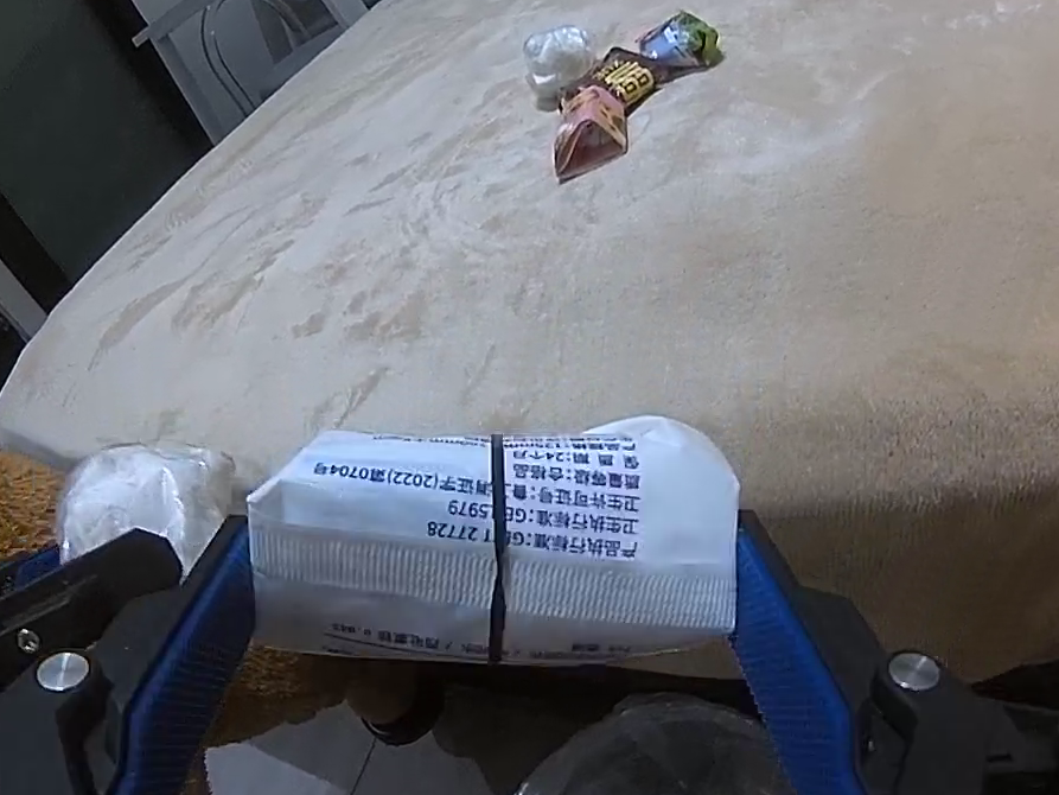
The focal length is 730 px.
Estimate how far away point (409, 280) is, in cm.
38.0
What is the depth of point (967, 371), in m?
0.198
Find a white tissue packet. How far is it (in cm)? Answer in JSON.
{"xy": [383, 548], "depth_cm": 10.0}
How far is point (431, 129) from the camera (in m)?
0.526
